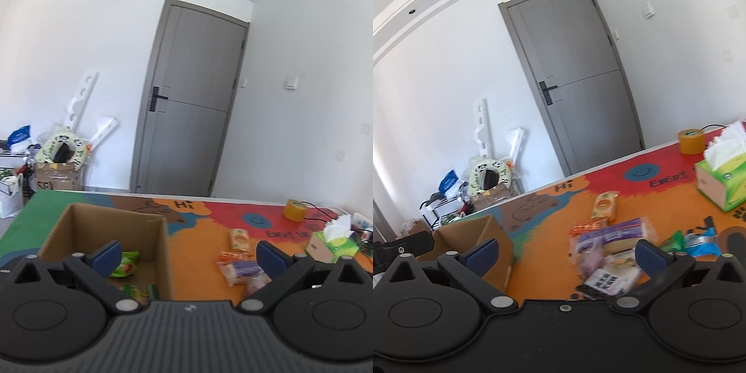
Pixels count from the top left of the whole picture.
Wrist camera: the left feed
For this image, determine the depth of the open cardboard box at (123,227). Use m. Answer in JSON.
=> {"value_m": 0.316}
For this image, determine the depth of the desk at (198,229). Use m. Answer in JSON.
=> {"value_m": 0.493}
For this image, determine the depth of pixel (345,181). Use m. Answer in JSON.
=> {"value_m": 0.794}
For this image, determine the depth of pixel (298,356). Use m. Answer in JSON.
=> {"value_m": 0.034}
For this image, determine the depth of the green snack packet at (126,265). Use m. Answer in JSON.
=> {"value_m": 0.296}
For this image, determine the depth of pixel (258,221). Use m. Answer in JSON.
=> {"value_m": 0.587}
